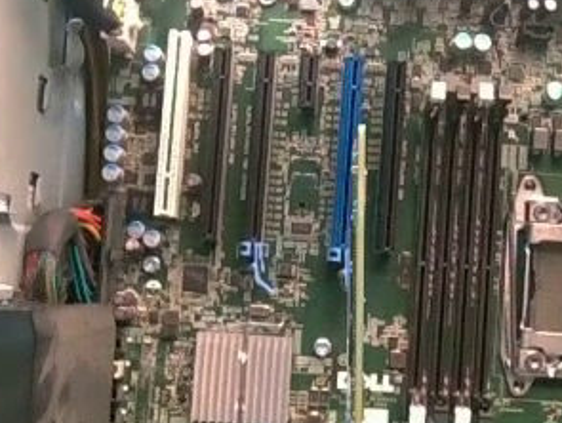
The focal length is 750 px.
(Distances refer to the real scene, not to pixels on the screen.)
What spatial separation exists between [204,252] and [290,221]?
0.043 metres

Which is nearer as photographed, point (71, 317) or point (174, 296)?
point (71, 317)

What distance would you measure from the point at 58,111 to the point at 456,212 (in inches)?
7.31

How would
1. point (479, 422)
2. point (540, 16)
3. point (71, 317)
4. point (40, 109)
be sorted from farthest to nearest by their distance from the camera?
point (540, 16), point (479, 422), point (40, 109), point (71, 317)

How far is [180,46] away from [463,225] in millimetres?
157

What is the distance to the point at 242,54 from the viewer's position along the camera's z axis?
0.367 m

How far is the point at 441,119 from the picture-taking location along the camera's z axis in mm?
357

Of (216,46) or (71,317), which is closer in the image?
(71,317)

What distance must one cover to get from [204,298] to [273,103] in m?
0.098

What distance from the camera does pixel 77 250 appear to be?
31.8cm

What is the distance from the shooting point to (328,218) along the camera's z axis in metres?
0.359

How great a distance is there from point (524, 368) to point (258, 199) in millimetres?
148

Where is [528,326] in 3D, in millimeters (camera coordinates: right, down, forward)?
(118, 55, 348)

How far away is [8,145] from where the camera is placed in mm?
278

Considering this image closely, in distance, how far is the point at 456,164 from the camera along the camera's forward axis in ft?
1.165

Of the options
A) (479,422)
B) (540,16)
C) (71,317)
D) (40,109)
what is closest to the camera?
(71,317)

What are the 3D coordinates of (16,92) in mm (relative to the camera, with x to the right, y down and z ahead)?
(-97, -43, 281)

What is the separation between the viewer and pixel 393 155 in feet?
1.148

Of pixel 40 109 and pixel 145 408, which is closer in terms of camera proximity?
pixel 40 109

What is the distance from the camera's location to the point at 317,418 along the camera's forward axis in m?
0.348

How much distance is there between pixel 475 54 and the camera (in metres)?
0.363

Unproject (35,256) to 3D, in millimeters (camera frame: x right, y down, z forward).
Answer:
(-93, 17, 291)

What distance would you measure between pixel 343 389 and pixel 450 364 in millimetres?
52
